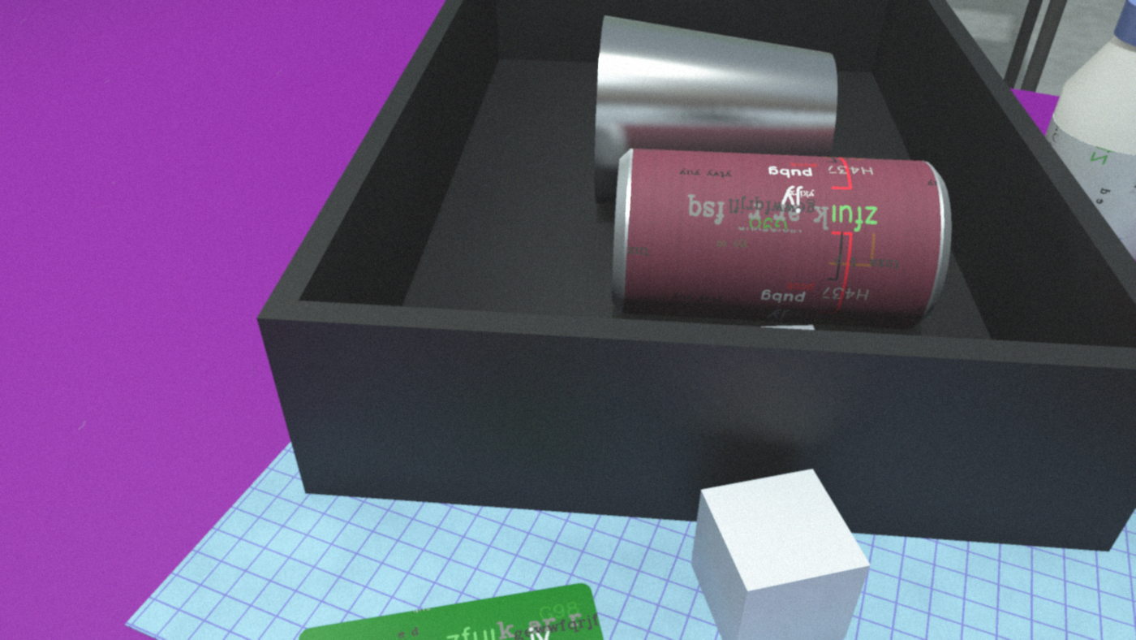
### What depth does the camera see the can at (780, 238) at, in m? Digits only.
0.321

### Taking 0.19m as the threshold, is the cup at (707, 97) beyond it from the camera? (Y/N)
Y

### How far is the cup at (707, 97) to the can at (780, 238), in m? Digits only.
0.091

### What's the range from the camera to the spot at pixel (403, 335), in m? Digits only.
0.249

